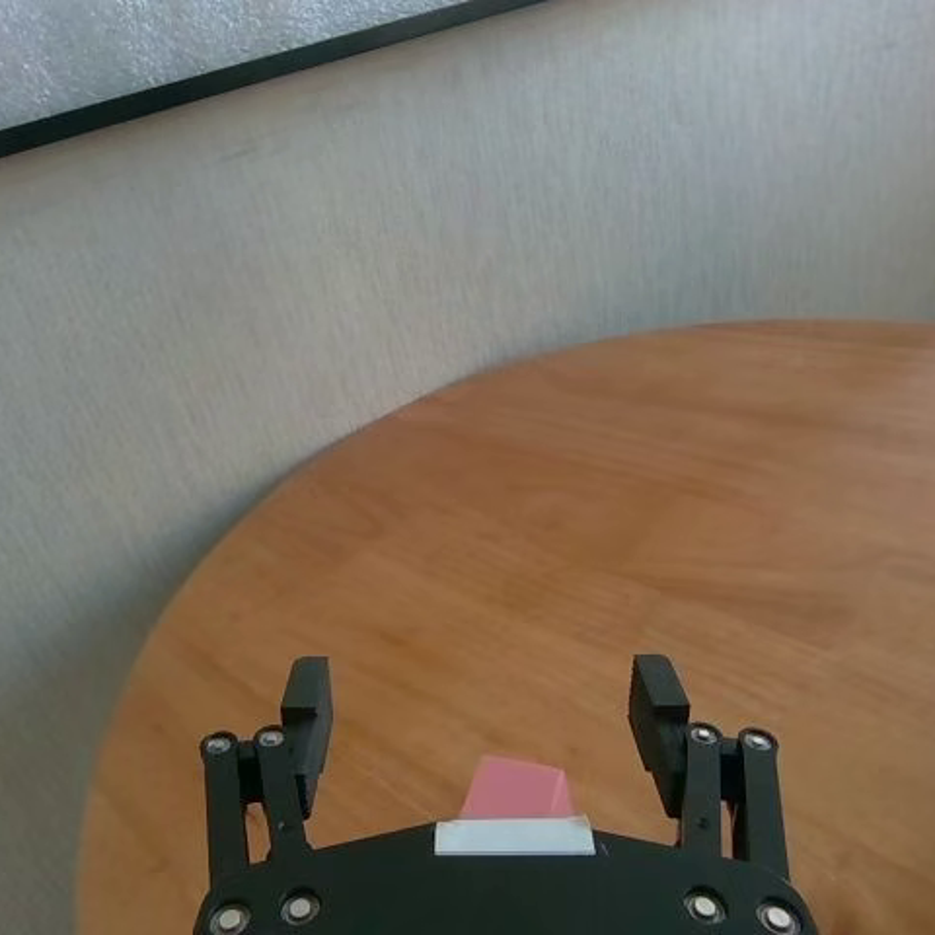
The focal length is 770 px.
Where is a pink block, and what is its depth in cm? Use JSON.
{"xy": [517, 789], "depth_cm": 25.6}
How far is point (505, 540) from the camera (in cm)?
42.1
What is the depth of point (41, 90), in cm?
38.0
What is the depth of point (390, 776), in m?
0.309
